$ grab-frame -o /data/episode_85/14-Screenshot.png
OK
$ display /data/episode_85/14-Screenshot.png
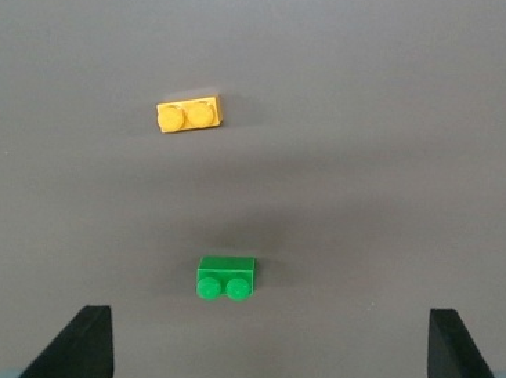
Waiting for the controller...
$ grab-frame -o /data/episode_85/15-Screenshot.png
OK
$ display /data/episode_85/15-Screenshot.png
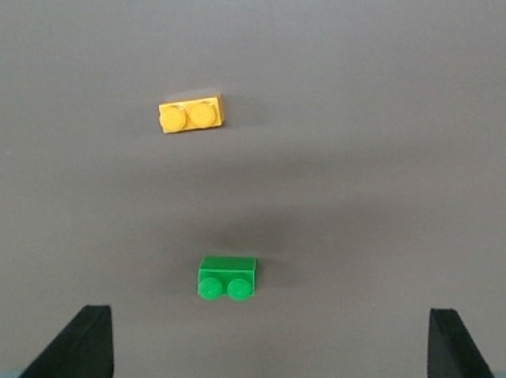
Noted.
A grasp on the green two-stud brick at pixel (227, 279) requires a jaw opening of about two inches.
